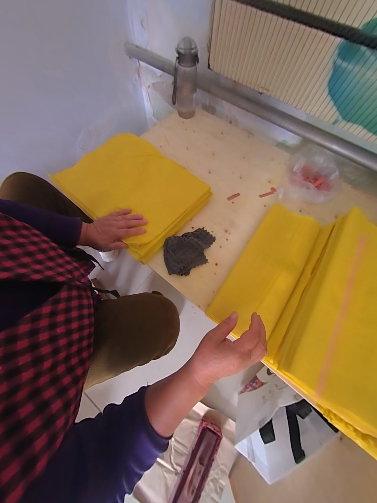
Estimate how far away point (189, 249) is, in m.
0.413
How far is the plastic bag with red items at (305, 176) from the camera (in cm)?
50.0
